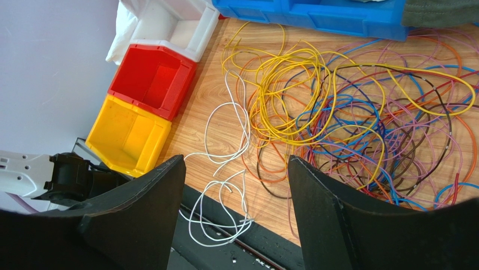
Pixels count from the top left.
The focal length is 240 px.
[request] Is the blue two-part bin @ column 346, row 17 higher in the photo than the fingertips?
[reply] Yes.
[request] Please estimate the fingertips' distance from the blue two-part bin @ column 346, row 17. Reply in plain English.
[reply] The gap from the gripper tips to the blue two-part bin @ column 346, row 17 is around 23.5 cm.
